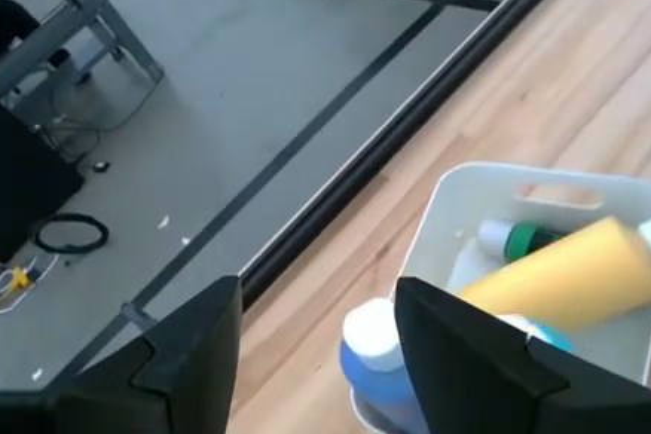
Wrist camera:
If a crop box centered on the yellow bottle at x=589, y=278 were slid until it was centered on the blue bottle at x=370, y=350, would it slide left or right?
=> Left.
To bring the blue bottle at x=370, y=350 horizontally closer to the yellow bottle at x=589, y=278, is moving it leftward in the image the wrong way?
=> Yes.
